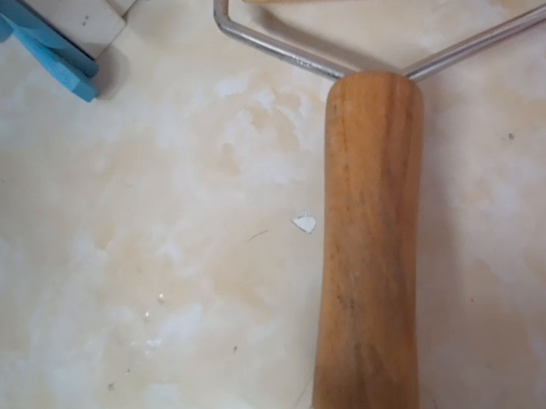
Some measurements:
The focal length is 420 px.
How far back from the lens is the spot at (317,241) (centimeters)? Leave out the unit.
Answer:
14.1
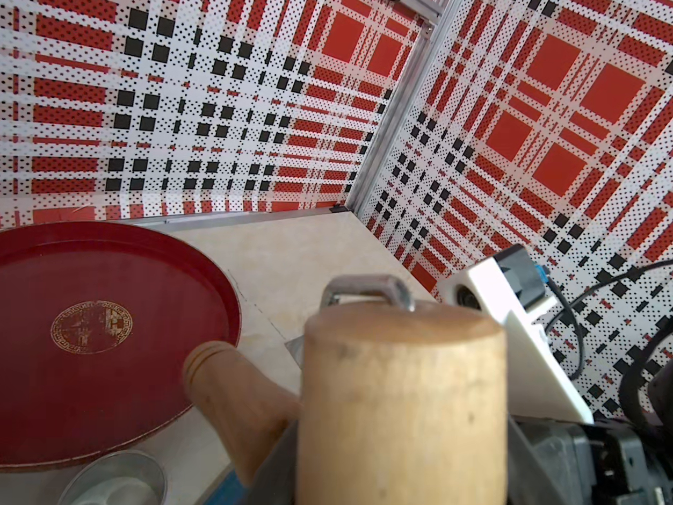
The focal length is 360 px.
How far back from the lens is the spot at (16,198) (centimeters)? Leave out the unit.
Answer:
54.7
